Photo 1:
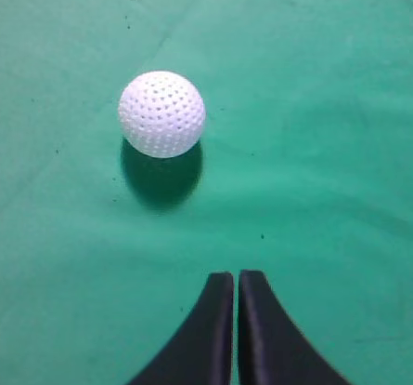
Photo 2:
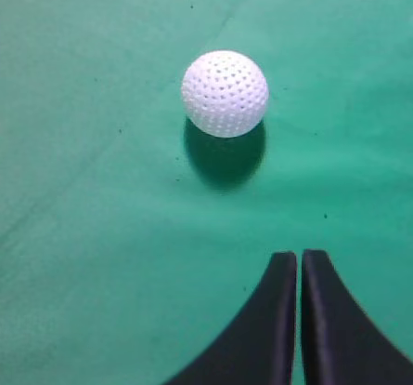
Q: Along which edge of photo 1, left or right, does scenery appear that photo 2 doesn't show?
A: right
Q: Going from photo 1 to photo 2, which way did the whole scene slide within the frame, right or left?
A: right
